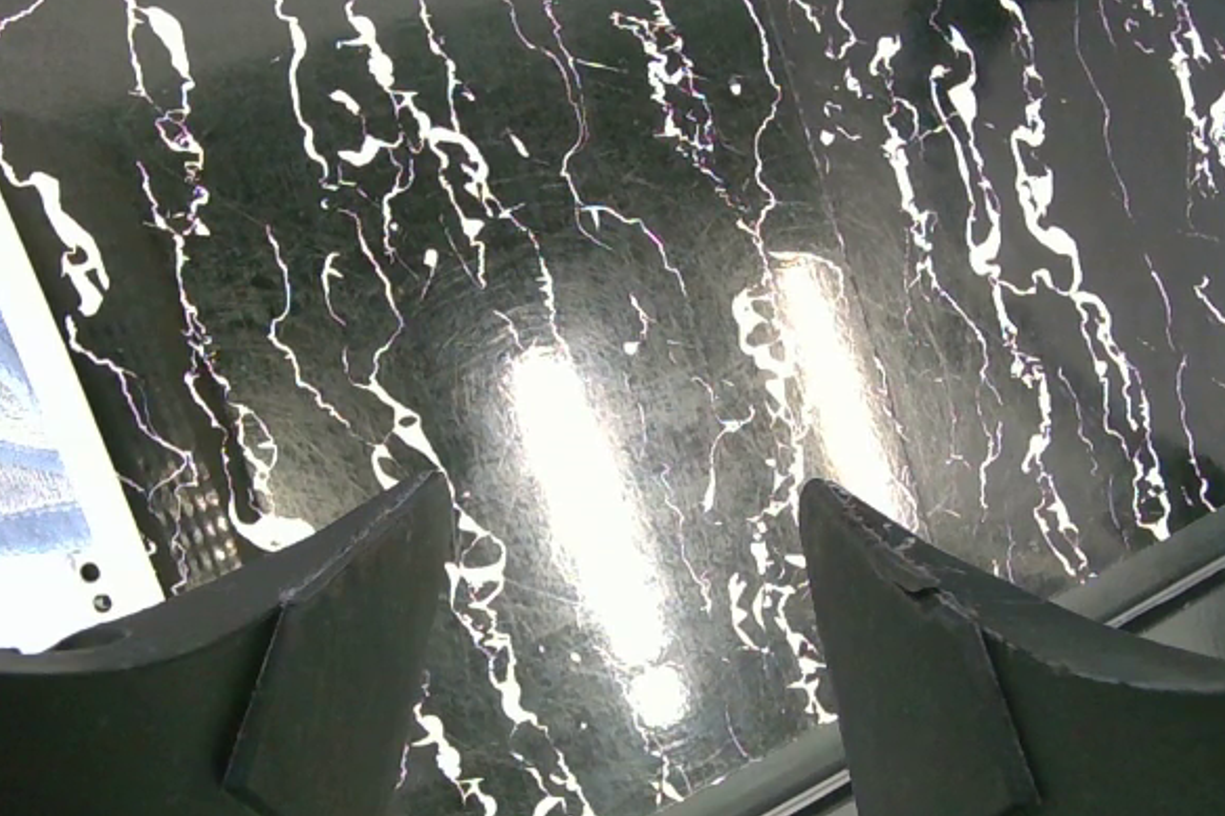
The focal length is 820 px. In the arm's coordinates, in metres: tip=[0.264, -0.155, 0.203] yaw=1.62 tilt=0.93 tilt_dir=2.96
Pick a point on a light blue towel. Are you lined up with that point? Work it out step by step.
Light blue towel: pixel (17, 506)
Going straight down, the gripper lands at: (488, 451)
Error right in the image: about -0.157 m
Error up in the image: about -0.017 m
Image right, in the arm's axes = (cos(yaw), sin(yaw)) = (cos(1.62), sin(1.62)) = (-0.049, 0.999)
Image up, in the arm's axes = (-sin(yaw), cos(yaw)) = (-0.999, -0.049)
Move = error right * image right + error up * image up = -0.157 * (-0.049, 0.999) + (-0.017) * (-0.999, -0.049) = (0.025, -0.156) m
Goal = tip + move = (0.264, -0.155) + (0.025, -0.156) = (0.289, -0.311) m
Length of the move = sqrt(0.025^2 + (-0.156)^2) = 0.158 m
Lined up (within 0.02 m)? 0.158 >= 0.02, so no
